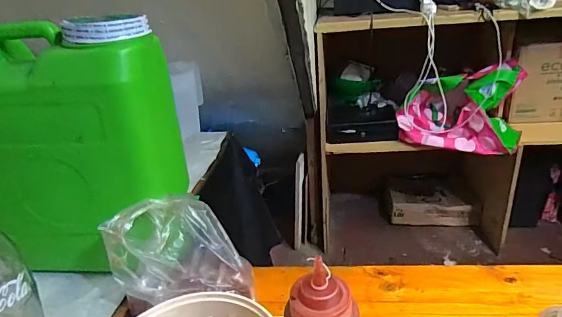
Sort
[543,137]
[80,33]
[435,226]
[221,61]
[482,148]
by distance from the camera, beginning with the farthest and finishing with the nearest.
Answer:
[435,226], [543,137], [482,148], [221,61], [80,33]

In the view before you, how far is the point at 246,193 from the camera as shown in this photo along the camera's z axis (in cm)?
135.5

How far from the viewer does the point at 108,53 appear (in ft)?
1.800

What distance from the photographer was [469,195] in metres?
1.959

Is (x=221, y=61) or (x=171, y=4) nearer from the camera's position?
(x=171, y=4)

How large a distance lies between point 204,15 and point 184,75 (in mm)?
309

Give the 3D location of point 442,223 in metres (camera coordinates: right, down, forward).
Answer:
(0.801, 0.323, 1.972)

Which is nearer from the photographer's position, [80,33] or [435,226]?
[80,33]

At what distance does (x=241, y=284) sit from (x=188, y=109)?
1.774 feet

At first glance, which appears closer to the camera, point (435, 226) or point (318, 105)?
point (318, 105)

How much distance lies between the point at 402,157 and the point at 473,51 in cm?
64.7

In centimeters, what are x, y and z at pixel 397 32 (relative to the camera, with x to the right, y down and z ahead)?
(51.0, -55.4, 174.0)

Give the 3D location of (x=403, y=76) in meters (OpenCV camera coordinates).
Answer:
(0.526, -0.350, 1.705)

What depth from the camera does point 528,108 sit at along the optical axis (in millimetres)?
1646

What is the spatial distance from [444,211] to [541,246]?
42.3 centimetres

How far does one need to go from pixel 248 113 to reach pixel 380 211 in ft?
3.186

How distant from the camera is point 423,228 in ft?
6.483

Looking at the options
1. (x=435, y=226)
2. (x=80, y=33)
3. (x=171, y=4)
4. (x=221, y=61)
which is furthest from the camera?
(x=435, y=226)

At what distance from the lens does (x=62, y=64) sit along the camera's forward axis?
0.531 meters

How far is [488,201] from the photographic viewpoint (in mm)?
1830

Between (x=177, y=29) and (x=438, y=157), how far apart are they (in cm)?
149.6

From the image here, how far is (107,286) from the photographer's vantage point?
26.93 inches

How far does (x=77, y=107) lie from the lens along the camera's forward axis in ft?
1.805
